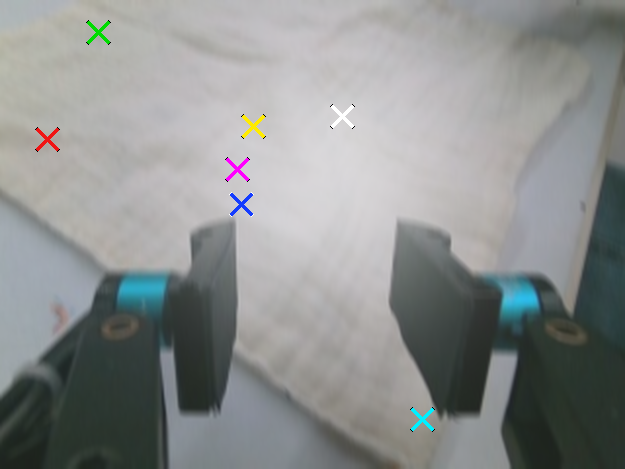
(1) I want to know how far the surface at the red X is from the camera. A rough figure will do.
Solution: Roughly 19 cm.
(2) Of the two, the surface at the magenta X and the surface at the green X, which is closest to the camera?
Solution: The surface at the magenta X.
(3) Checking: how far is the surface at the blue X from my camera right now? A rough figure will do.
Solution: Roughly 18 cm.
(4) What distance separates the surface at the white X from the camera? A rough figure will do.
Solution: Roughly 23 cm.
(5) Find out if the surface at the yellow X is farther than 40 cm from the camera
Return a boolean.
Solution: False
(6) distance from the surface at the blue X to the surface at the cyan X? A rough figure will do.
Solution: Roughly 11 cm.
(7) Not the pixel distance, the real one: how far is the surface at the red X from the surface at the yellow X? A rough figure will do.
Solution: Roughly 10 cm.
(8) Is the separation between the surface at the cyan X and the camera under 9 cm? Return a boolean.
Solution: False
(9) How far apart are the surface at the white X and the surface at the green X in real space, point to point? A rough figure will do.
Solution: Roughly 16 cm.
